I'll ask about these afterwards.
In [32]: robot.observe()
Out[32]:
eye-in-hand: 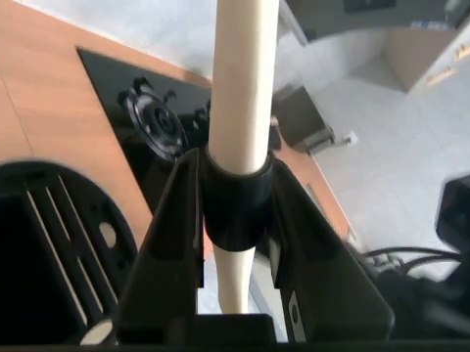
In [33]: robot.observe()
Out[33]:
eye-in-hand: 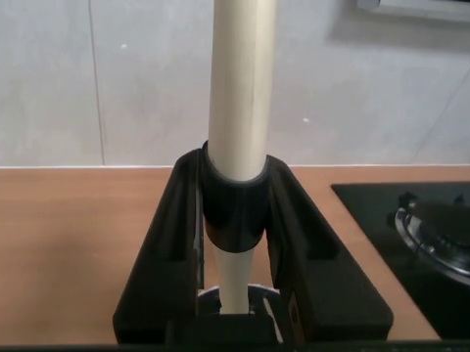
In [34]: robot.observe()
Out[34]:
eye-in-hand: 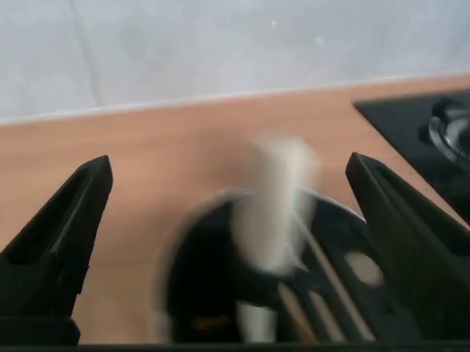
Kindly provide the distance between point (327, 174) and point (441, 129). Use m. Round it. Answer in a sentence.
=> Between point (327, 174) and point (441, 129), the distance is 0.2m.
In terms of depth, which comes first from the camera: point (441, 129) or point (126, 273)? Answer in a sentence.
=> In the depth comparison of point (441, 129) and point (126, 273), the closer one is point (126, 273).
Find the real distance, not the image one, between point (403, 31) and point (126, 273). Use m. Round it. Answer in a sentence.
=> Point (126, 273) lies at a distance from point (403, 31) of about 0.7m.
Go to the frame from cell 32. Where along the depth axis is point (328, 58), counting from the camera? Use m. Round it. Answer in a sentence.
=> Looking through the camera, point (328, 58) is about 1.7m away.
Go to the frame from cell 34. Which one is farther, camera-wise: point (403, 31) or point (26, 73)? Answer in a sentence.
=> Comparing point (26, 73) and point (403, 31), the more distant object is point (403, 31).
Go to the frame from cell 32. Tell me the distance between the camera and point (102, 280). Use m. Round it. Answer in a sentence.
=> The distance between the camera and point (102, 280) comes out to 0.2m.
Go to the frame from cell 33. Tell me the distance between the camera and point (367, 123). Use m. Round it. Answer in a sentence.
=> The depth of point (367, 123) is 0.8m.
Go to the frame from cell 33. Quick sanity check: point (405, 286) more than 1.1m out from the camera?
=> No.
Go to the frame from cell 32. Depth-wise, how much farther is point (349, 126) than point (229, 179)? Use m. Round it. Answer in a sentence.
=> Measured from the camera, point (349, 126) sits behind point (229, 179) by 2.0m.
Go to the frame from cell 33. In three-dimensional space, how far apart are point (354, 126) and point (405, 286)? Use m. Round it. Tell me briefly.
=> Straight-line distance, point (354, 126) to point (405, 286): 0.4m.
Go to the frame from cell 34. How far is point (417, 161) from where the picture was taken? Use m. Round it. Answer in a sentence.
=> The camera depth at point (417, 161) is 0.5m.
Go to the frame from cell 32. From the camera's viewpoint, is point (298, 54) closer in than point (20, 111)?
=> No.
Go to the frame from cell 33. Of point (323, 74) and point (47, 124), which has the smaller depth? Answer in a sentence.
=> Of point (323, 74) and point (47, 124), the camera is closer to point (47, 124).
